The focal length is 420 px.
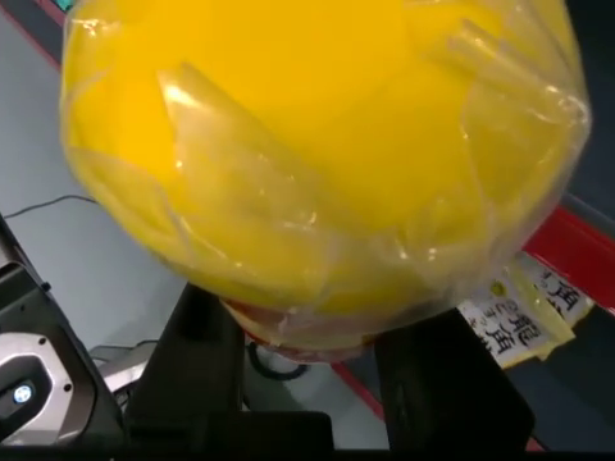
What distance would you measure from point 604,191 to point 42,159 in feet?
5.57

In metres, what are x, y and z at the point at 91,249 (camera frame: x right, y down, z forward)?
(-0.715, 0.062, 1.338)

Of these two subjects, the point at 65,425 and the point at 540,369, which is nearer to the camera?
the point at 65,425

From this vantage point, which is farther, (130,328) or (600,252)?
(130,328)

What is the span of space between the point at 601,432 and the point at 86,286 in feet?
4.21

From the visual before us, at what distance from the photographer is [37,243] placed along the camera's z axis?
1.35 metres

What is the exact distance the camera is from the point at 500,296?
66.9 centimetres

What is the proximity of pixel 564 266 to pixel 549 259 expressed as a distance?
0.033 ft

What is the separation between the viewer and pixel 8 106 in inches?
63.10

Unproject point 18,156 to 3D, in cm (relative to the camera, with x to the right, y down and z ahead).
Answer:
(-108.7, -27.7, 149.2)

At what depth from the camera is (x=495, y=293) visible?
0.67 meters

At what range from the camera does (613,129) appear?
0.32 metres

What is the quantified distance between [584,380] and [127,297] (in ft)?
3.70

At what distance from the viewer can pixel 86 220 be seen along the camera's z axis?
1.39 meters

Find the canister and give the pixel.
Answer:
(309,154)

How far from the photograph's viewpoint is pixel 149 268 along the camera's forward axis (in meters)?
1.30

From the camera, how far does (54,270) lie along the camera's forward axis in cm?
130.3

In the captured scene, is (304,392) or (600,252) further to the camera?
(304,392)
